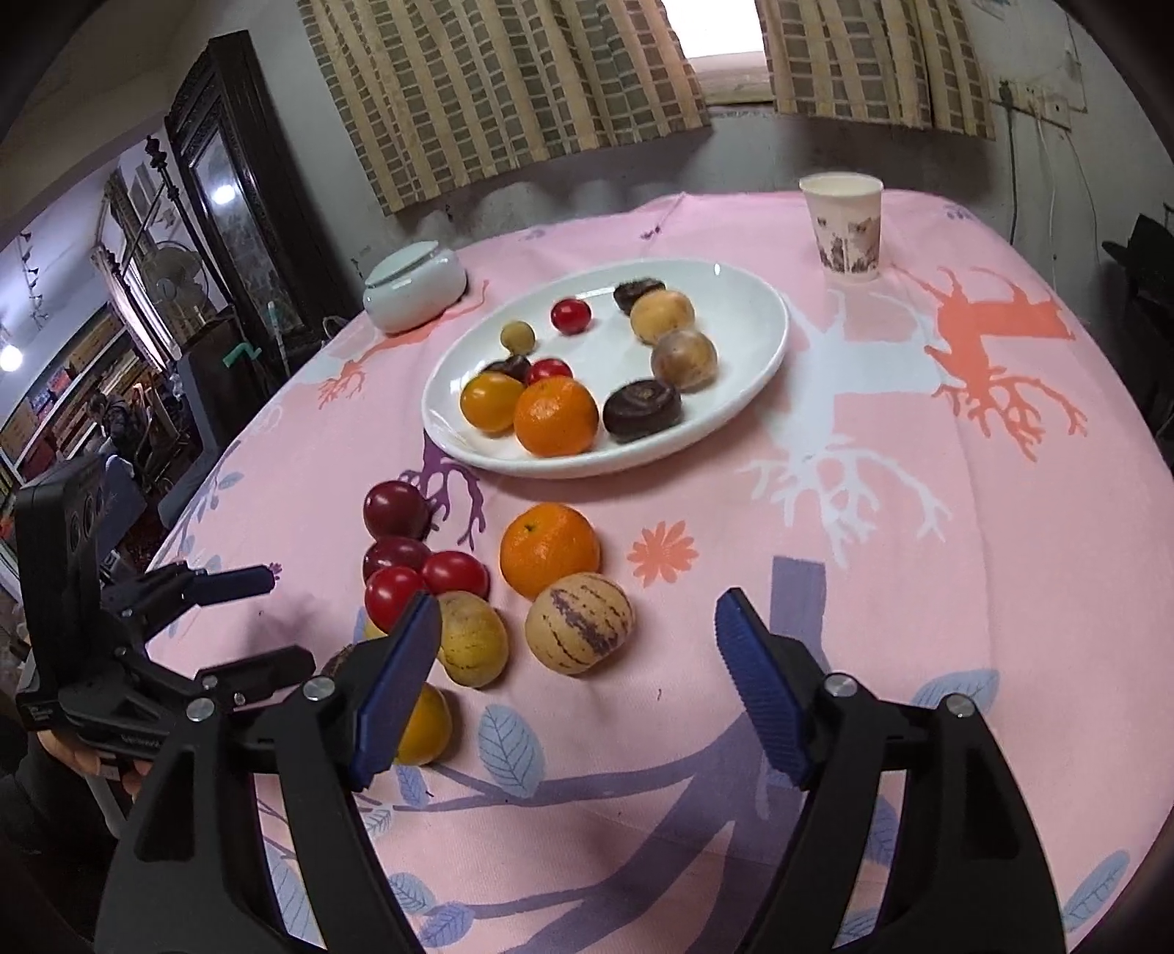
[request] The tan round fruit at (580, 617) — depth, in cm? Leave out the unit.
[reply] 15.0
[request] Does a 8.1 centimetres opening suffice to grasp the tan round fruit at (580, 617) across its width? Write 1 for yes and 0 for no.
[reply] 1
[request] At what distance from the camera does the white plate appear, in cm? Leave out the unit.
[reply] 28.9
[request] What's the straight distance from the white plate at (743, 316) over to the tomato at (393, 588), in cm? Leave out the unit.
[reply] 27.6
